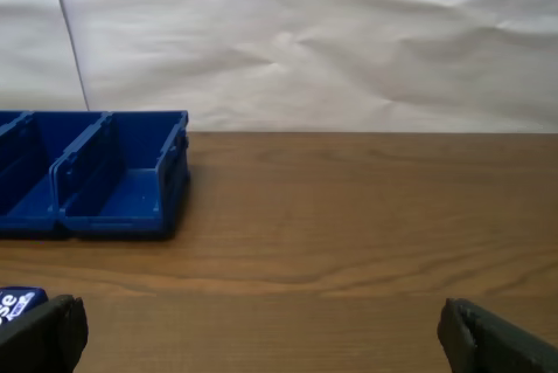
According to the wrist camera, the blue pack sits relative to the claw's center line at 130 mm down.
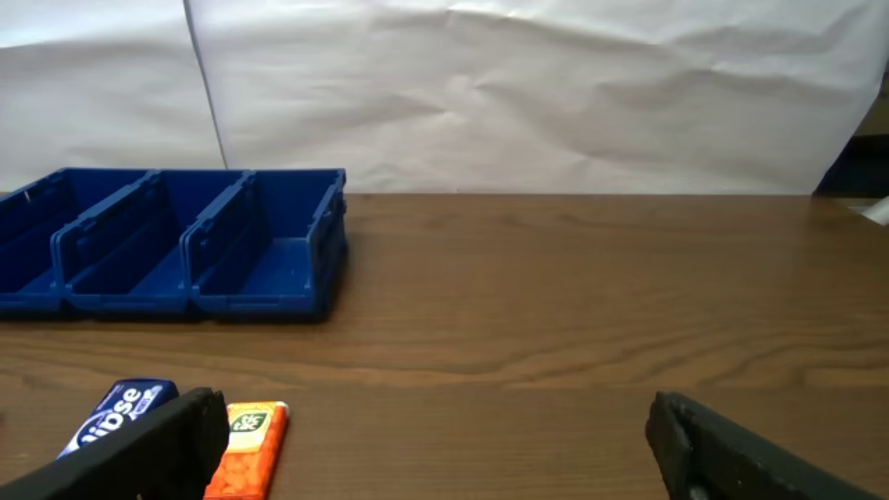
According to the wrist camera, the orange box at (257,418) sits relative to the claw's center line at 143 mm down.
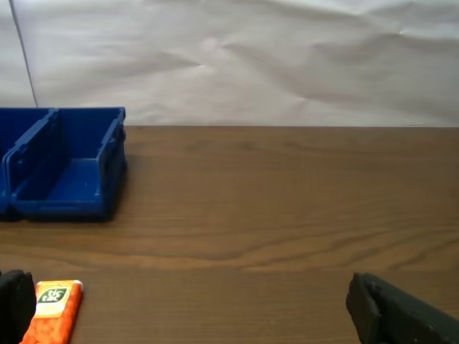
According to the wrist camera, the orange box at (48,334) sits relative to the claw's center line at 146 mm down.
